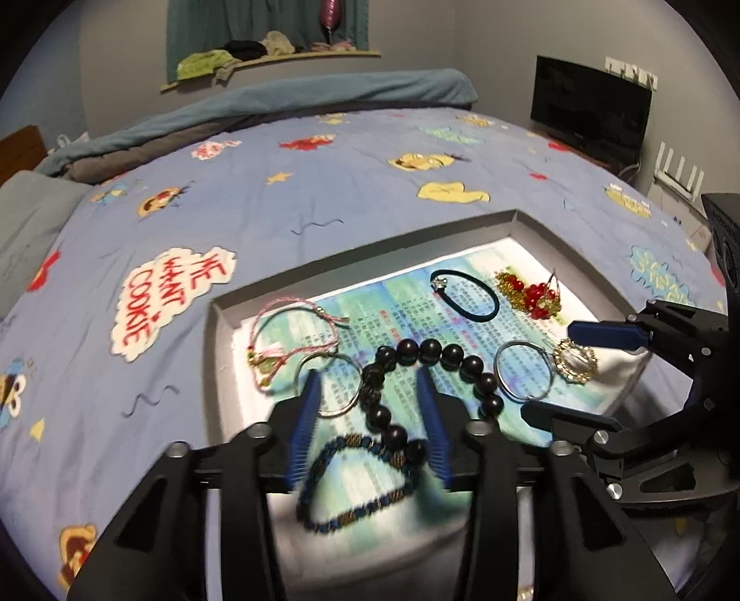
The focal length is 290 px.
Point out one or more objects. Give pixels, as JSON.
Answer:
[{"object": "braided bracelet", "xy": [356, 481]}]

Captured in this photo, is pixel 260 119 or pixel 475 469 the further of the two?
pixel 260 119

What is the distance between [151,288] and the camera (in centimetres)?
23.5

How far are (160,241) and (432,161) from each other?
1.457ft

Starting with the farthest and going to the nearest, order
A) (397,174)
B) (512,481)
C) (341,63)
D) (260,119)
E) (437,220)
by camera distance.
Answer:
(341,63), (260,119), (397,174), (437,220), (512,481)

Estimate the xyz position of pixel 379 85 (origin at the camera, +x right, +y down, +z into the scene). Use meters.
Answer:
(0.036, -0.811, 0.825)

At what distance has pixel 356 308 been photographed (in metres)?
0.21

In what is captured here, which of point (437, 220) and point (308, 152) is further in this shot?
point (308, 152)

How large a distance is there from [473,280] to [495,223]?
72mm

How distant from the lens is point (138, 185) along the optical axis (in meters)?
0.48

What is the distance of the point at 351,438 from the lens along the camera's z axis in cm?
14.7

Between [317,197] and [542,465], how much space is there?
0.36 meters

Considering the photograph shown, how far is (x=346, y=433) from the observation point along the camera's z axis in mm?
150

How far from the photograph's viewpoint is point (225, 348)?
7.17 inches

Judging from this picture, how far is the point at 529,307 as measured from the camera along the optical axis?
0.20 metres

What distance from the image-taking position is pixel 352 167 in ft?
1.39

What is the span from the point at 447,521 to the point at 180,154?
0.94 m

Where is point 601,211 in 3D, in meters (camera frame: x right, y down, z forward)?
(0.387, -0.157, 0.339)
